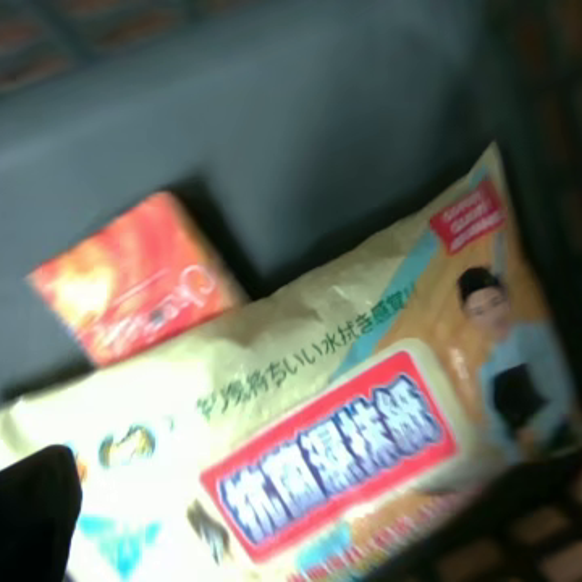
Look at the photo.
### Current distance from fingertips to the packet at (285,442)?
86 millimeters

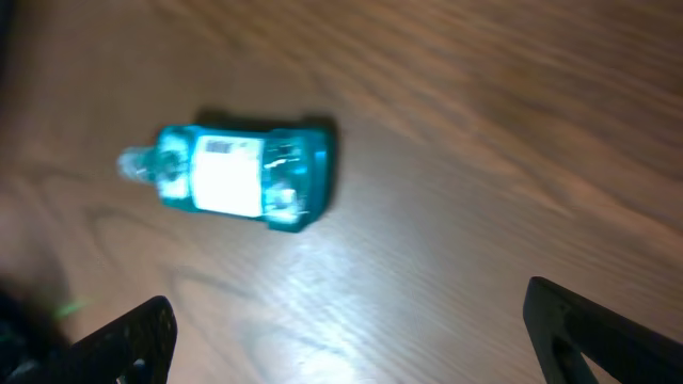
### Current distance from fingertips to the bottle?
168 millimeters

